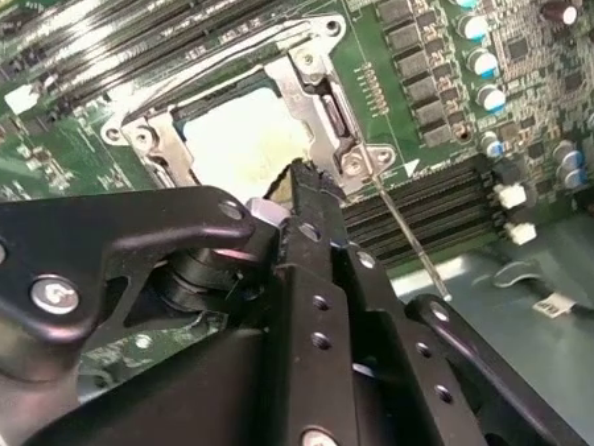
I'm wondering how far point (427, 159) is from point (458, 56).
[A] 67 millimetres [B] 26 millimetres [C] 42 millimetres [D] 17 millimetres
[C] 42 millimetres
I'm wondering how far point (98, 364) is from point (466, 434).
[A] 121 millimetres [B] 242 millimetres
[B] 242 millimetres
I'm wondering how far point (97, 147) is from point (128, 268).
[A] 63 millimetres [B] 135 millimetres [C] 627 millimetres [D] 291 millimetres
[B] 135 millimetres
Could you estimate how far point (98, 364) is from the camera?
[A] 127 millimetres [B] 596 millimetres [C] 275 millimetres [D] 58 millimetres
[C] 275 millimetres
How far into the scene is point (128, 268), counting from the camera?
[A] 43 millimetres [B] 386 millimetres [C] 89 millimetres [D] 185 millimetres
[C] 89 millimetres
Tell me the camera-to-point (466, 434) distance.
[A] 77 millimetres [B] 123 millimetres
[A] 77 millimetres
